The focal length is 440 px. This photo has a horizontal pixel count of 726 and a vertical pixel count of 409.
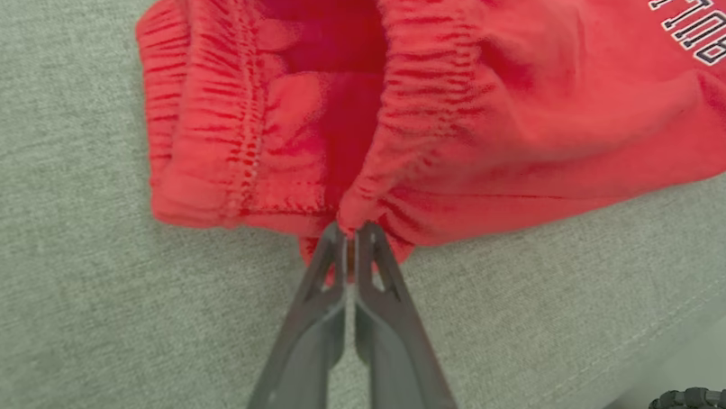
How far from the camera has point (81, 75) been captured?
0.386 ft

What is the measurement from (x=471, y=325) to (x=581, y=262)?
0.050 m

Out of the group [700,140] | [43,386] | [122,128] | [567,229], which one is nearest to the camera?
[43,386]

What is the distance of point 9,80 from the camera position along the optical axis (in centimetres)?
11.1

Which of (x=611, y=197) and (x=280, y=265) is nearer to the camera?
(x=280, y=265)

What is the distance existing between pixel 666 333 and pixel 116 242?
0.181m

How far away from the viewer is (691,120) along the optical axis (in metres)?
0.185

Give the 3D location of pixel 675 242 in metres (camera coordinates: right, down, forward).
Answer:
(0.119, 0.015, 0.172)

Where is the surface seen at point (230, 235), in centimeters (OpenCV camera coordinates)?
(-3.6, 0.8, 11.8)

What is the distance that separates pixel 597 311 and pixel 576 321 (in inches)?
0.40

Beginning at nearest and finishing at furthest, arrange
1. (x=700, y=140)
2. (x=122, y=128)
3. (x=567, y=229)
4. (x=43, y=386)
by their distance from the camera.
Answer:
(x=43, y=386) → (x=122, y=128) → (x=567, y=229) → (x=700, y=140)

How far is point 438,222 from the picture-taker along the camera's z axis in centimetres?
13.1

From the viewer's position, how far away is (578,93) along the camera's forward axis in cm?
15.8

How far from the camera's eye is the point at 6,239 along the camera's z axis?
3.96 inches

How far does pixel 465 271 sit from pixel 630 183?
0.251 feet

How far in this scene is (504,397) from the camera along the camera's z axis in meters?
0.133

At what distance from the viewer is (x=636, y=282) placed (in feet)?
0.527

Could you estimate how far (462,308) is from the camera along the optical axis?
136 millimetres

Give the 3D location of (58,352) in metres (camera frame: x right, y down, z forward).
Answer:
(-0.071, 0.035, 0.098)

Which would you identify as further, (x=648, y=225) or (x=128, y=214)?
(x=648, y=225)

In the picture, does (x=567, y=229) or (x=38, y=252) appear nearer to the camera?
(x=38, y=252)

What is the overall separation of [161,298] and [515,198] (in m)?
0.109

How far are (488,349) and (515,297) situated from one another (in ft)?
0.064
